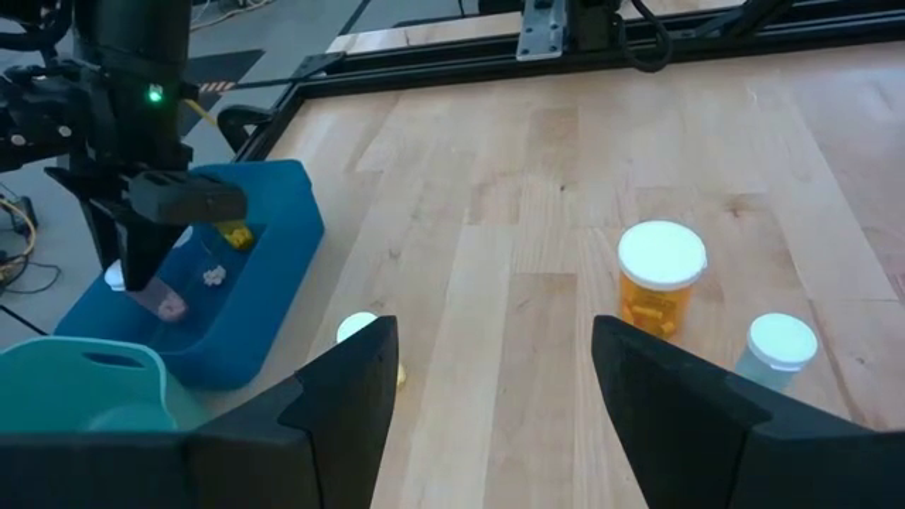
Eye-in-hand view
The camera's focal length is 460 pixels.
> Which is closest to the gripper fingers — the blue bin at (212, 347) or the bottle at (781, 351)? Tell me briefly.
Nearer: the bottle
